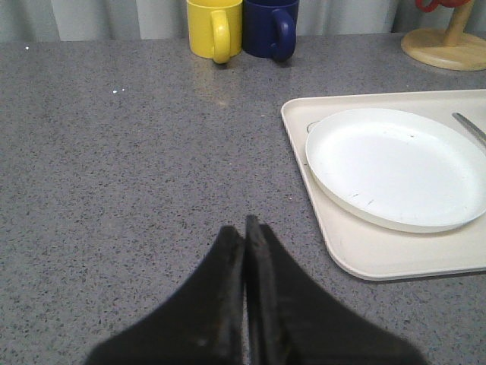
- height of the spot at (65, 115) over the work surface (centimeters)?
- 0 cm
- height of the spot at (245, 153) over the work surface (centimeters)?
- 0 cm
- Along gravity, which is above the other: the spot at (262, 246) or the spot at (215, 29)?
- The spot at (262, 246)
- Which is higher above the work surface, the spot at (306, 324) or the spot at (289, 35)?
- The spot at (306, 324)
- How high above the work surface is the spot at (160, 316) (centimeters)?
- 19 cm
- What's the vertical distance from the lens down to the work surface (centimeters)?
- 26 cm
